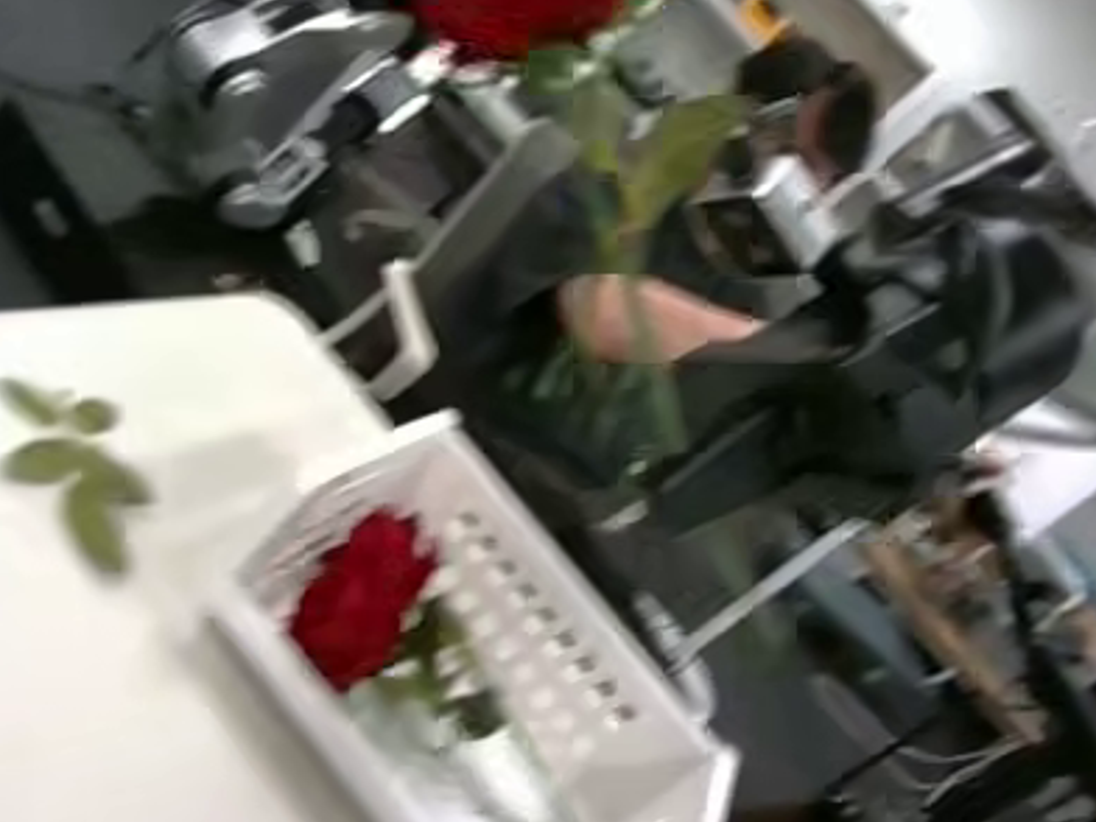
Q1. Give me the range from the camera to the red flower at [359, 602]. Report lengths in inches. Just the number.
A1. 27.2

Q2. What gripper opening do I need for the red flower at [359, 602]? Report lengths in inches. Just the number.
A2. 2.6

